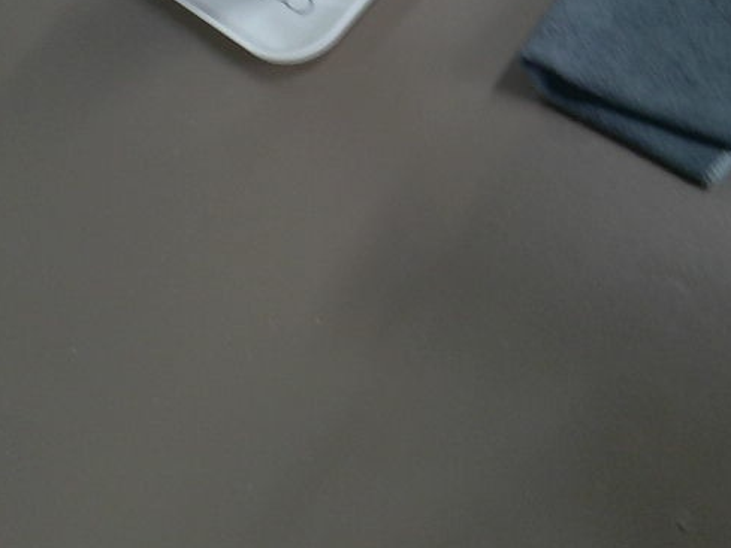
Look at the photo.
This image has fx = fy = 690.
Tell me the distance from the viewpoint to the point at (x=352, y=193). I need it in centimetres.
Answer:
It's 34.7 centimetres away.
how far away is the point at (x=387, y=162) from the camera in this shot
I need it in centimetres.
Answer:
Maybe 34.8 centimetres.
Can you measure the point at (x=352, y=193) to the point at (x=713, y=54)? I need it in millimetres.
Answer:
About 180 millimetres apart.
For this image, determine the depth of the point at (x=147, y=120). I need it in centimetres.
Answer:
It's about 38.0 centimetres away.
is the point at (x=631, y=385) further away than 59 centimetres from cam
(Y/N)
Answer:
N
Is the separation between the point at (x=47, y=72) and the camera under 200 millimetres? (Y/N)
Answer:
N
